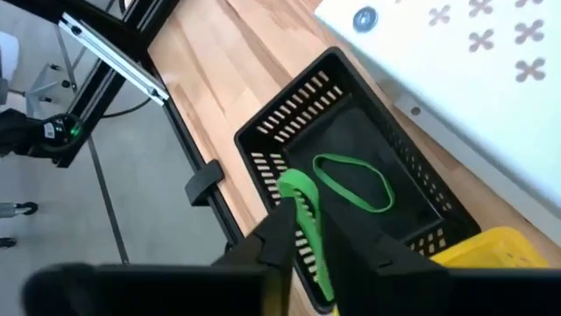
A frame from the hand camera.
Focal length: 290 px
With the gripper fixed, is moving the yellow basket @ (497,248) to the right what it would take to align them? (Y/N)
N
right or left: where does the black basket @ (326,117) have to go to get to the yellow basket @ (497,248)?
right
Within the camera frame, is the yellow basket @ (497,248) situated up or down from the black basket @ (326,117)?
down
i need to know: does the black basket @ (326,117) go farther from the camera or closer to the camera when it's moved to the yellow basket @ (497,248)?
closer
